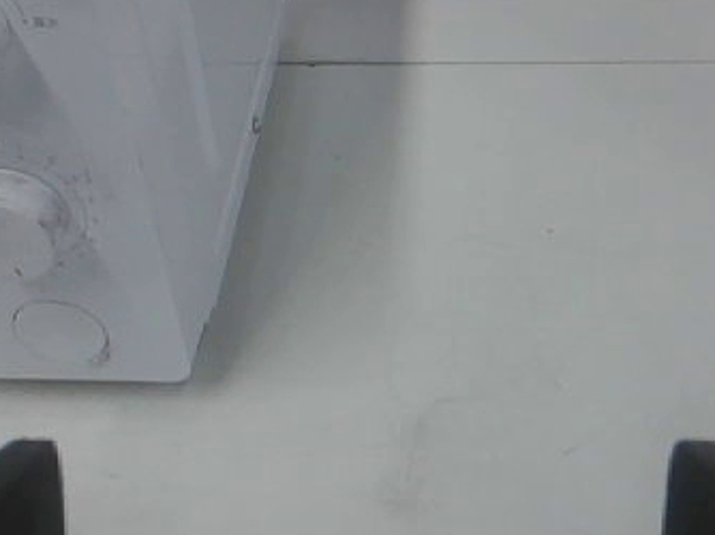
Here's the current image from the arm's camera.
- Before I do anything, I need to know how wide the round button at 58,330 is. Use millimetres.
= 35
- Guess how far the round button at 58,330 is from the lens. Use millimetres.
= 407
